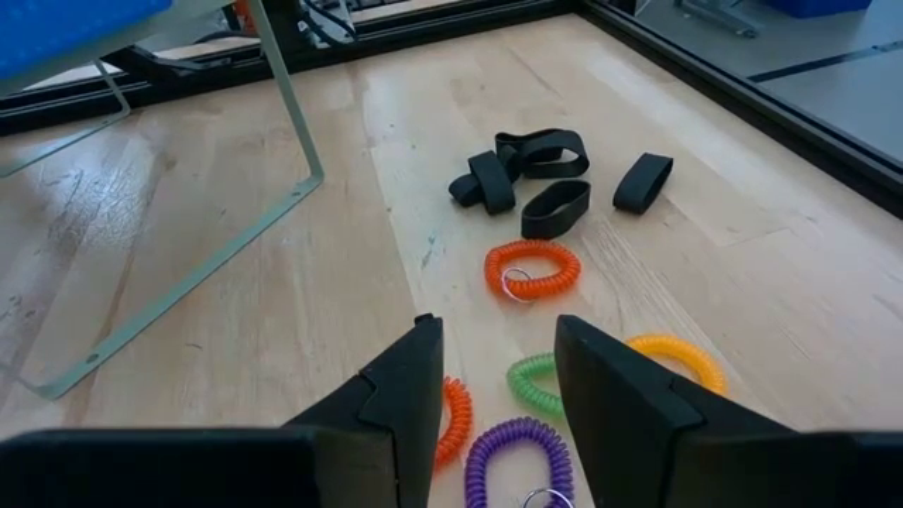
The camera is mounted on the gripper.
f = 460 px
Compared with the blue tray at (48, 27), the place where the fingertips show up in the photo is lower.
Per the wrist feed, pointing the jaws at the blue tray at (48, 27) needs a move up.
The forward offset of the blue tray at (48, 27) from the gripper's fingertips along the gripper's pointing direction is 111 millimetres.
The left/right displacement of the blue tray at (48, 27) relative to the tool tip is 178 millimetres to the left.
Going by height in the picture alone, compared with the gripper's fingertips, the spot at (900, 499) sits lower.
